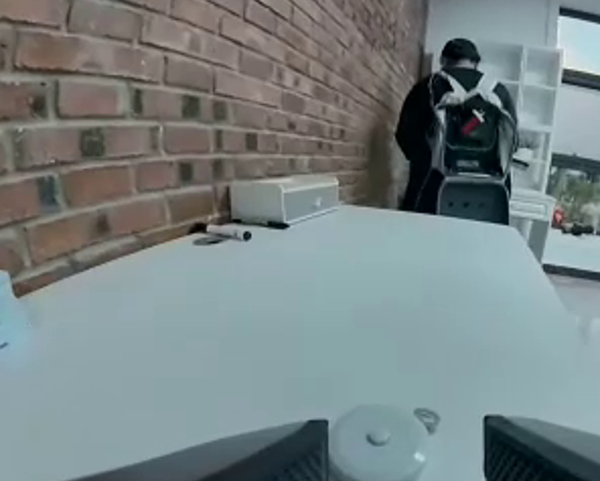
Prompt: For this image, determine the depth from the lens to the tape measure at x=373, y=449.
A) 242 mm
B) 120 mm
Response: B

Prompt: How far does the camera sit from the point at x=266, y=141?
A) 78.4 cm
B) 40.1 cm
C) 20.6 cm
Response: A

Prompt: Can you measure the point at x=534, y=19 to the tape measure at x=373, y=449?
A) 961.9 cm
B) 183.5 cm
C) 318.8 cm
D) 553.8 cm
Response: C

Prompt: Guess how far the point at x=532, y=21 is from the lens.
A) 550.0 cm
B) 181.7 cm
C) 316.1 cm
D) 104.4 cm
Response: B

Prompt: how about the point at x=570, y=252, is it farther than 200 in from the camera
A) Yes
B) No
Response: B

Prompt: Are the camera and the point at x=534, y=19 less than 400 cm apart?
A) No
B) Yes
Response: B

